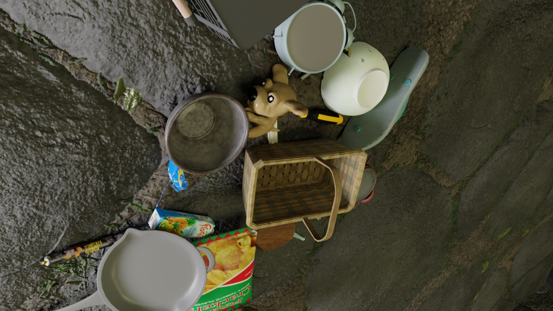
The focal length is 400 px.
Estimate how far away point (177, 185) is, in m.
0.682
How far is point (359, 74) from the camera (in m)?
0.771
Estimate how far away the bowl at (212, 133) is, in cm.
66.7
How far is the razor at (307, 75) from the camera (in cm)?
75.8
